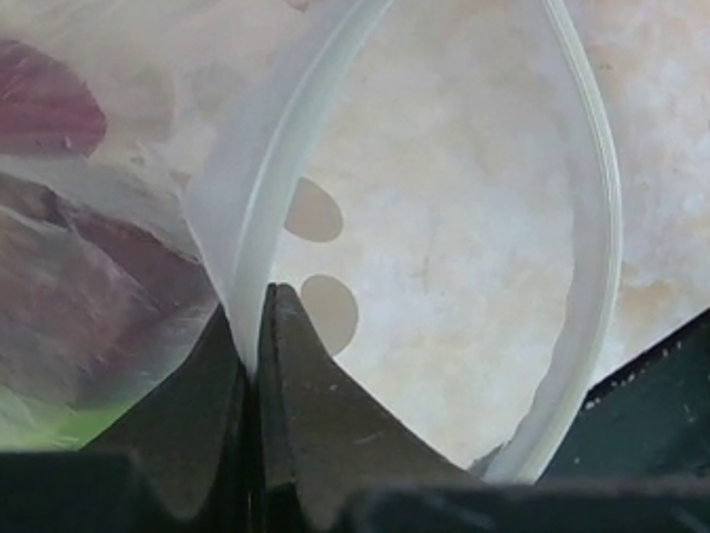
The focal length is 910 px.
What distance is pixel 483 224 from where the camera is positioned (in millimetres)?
441

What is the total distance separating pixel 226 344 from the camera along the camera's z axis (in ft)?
0.38

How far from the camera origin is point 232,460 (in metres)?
0.08

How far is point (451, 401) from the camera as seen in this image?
1.418 feet

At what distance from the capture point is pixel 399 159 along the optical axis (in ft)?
1.38

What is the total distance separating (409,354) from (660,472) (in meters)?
0.16

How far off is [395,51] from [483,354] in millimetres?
148

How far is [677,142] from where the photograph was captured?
50.1cm

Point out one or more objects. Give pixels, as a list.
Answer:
- zipper (325, 72)

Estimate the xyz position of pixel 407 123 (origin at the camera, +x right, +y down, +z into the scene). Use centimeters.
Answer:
(2.3, -6.7, 42.3)

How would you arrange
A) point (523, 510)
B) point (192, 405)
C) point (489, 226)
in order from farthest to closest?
point (489, 226) → point (192, 405) → point (523, 510)

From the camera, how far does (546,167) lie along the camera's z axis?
46.0 cm

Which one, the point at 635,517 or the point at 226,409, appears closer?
the point at 635,517

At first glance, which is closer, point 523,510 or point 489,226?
point 523,510

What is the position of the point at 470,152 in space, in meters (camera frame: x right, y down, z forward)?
(0.054, -0.055, 0.439)

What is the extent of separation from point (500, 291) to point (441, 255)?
1.45 inches

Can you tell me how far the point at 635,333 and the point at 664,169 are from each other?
0.09 meters

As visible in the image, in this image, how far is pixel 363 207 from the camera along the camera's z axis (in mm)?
412
